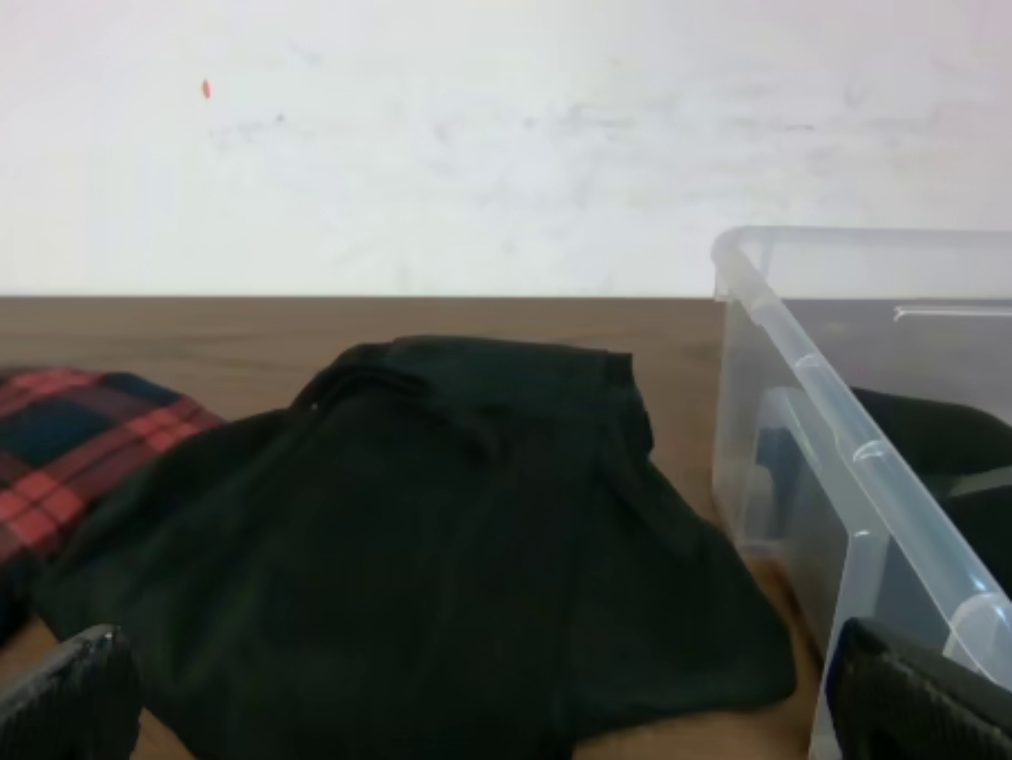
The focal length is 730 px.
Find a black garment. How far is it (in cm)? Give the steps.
Location: (412, 577)
Edge pixels: (182, 739), (658, 472)
Span in pixels = √((658 − 182)² + (739 − 472)²) = 546 px
True span ≈ 21.8 cm
Depth = focal length × true span ÷ span in pixels = 730 × 21.8 ÷ 546 = 29.1 cm
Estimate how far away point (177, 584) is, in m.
0.271
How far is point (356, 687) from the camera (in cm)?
23.8
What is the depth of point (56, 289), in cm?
62.0
